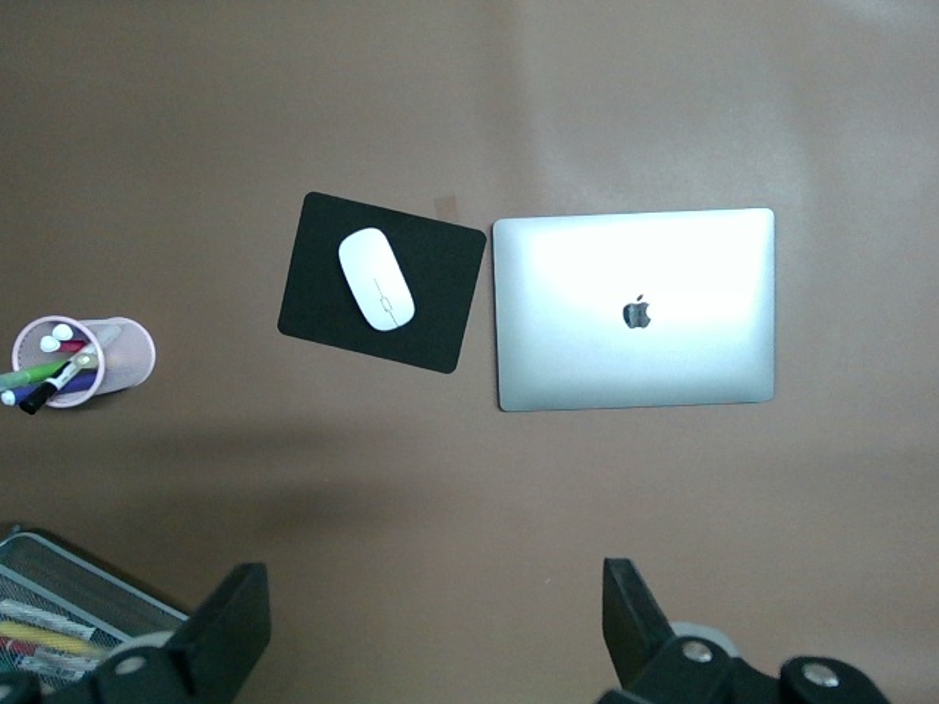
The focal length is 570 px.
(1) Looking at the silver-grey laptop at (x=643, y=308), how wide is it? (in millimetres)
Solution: Best guess: 208 mm.
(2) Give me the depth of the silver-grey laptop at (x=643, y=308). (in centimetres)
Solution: Its depth is about 61.8 cm.
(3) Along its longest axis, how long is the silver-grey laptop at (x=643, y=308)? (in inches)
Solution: Probably 11.9 in.
